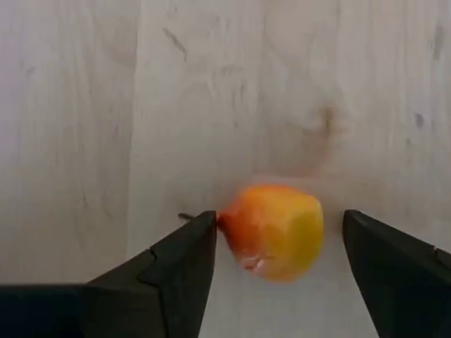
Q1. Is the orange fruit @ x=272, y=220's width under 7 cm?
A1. yes

